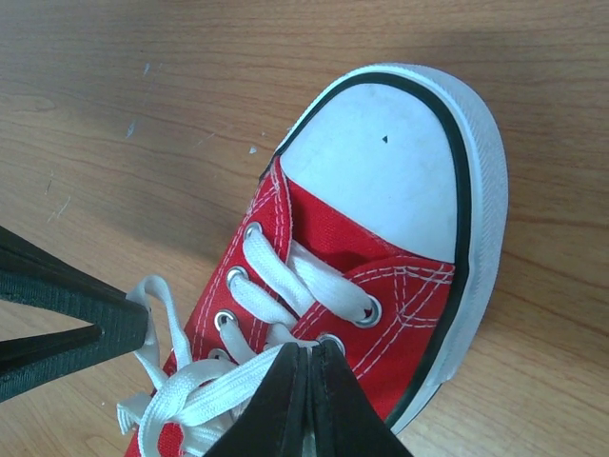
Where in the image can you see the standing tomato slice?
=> I can't answer that: there isn't a standing tomato slice in the photo.
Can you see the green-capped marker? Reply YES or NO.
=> NO.
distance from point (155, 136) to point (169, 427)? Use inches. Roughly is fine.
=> My estimate is 6 inches.
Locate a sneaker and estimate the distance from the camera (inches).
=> (401, 171), 4 inches
